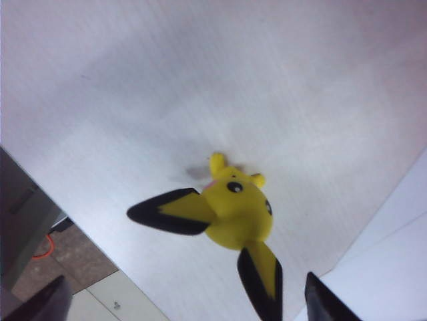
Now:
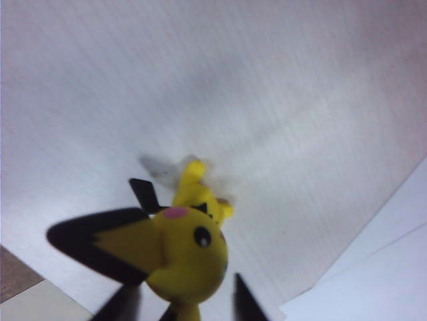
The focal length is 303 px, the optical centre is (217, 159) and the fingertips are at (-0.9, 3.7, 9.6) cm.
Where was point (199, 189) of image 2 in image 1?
[228, 170]
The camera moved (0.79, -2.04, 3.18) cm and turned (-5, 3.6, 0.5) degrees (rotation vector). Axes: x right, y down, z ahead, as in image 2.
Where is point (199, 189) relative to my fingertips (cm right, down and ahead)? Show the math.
Match in image 1: (228, 170)
Lens distortion: small
Corrected for the turn = (228, 170) rotated by (5, -3.6, -0.5) degrees = (209, 144)
Parallax in y = 144 − 189 = -45 px
Pixels from centre = 144 − 159 = -15 px
Depth = (focal length × move down − pixels from centre × move ahead) ÷ parallax = (303 × (-2.04) − (-15) × 3.18) ÷ (-45) = (-618.12 − (-47.7)) ÷ (-45) = -570.42 ÷ (-45) = 12.7 cm
Right of the camera = (x − centre x) × depth ÷ focal length = (199 − 217) × 12.7 ÷ 303 = -0.8 cm
Down from the camera = (y − centre y) × depth ÷ focal length = (189 − 159) × 12.7 ÷ 303 = 1.3 cm
From the fingertips = (right, down, depth) − fingertips = (-0.8, 1.3, 12.7) − (-0.9, 3.7, 9.6) = (0.1, -2.4, 3.1) cm
Is that point where the fingertips would close? no
